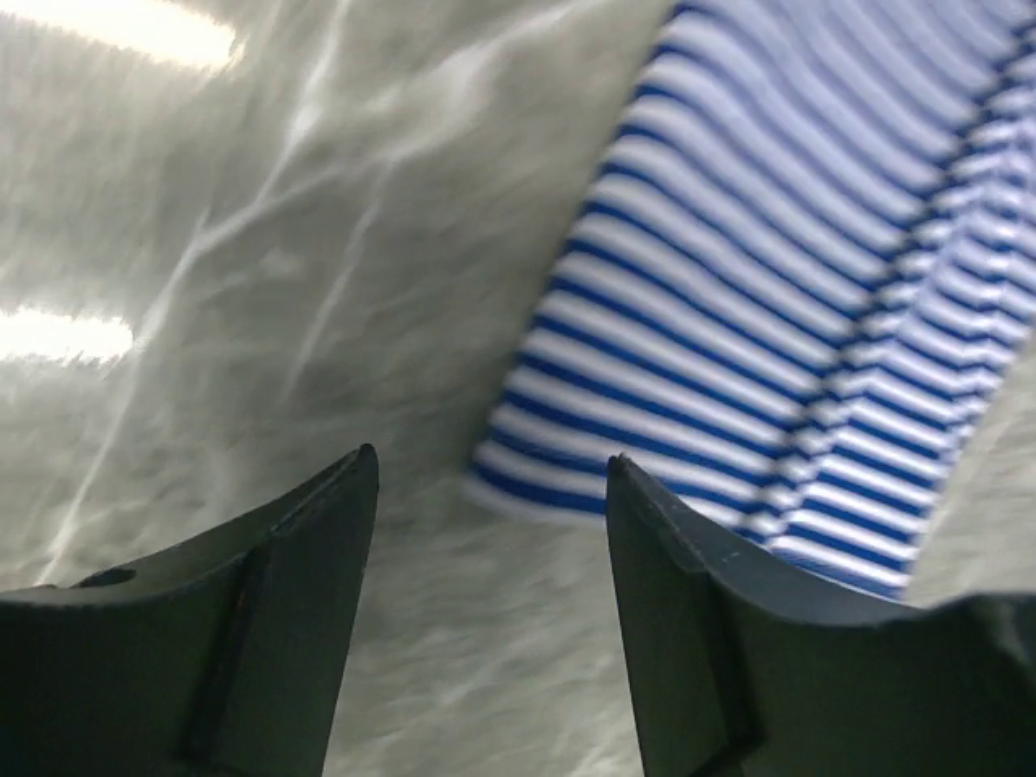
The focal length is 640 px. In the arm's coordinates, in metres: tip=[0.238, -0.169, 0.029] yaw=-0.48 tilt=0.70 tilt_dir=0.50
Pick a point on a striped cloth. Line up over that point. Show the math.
Striped cloth: at (815, 165)
Going straight down, the gripper lands at: (463, 440)
Error right in the image ≈ 0.105 m
Error up in the image ≈ 0.069 m
Image right, in the arm's axes = (cos(yaw), sin(yaw)) = (cos(-0.48), sin(-0.48)) = (0.887, -0.462)
Image up, in the arm's axes = (-sin(yaw), cos(yaw)) = (0.462, 0.887)
Move = error right × image right + error up × image up = 0.105 × (0.887, -0.462) + 0.069 × (0.462, 0.887) = (0.125, 0.013) m
Goal = tip + move = (0.238, -0.169) + (0.125, 0.013) = (0.363, -0.156) m
Length of the move = √(0.125² + 0.013²) = 0.126 m
Lined up to begin with (within 0.02 m)? 0.126 ≥ 0.02, so no
